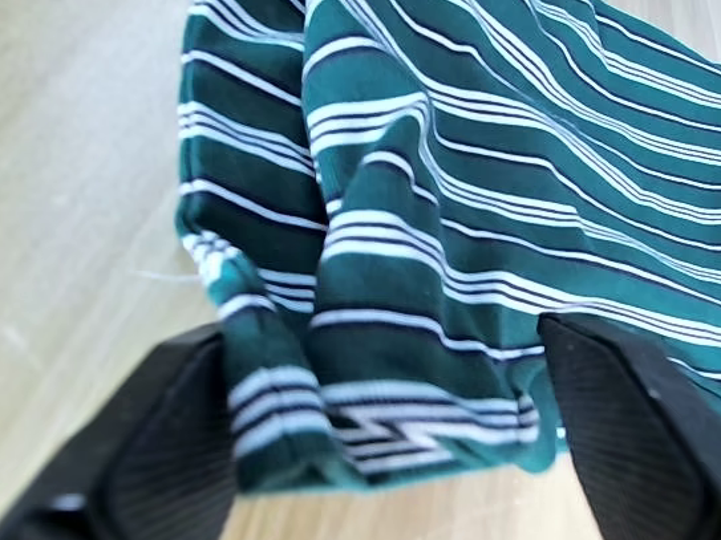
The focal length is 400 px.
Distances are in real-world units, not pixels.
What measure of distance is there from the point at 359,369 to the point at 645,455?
0.053 metres

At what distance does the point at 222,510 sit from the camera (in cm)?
7.1

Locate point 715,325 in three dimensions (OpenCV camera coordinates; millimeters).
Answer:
(158, 25, 174)

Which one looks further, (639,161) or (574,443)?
(639,161)

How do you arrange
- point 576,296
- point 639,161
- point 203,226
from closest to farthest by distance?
point 203,226 → point 576,296 → point 639,161

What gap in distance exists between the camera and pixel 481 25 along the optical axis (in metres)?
0.186

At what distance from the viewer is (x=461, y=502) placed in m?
0.121

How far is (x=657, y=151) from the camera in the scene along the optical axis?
0.218 meters

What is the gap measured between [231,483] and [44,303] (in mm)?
71

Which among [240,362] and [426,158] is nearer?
[240,362]

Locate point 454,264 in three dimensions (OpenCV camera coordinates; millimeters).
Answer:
(30, -2, 127)

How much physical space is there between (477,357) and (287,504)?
0.210 ft

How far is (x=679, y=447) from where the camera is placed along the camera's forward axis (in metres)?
0.051

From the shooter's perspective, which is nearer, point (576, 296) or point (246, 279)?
point (246, 279)

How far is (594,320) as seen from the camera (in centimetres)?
8.0

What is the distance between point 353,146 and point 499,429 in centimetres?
8.5

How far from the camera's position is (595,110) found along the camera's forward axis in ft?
0.688

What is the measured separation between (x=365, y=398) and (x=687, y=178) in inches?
9.22

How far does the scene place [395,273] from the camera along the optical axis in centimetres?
9.6

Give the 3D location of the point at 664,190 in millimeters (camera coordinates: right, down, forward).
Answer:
(157, -41, 207)

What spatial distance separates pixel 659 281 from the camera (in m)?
0.171

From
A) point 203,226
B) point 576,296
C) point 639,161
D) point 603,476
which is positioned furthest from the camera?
point 639,161

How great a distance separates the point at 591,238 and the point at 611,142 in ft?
0.256
